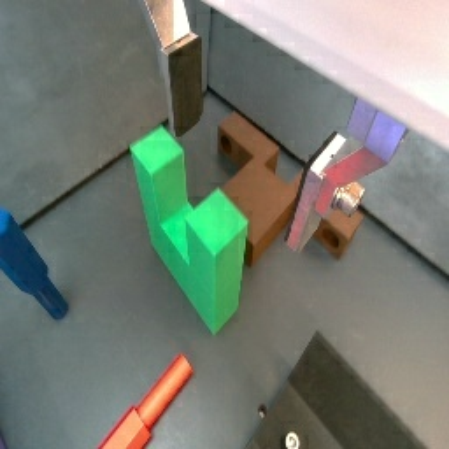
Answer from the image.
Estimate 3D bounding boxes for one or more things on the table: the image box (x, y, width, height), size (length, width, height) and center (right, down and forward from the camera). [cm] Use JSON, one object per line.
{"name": "green U-shaped block", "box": [132, 126, 115, 207], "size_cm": [10.0, 3.4, 10.0], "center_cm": [-3.0, 1.1, 23.3]}

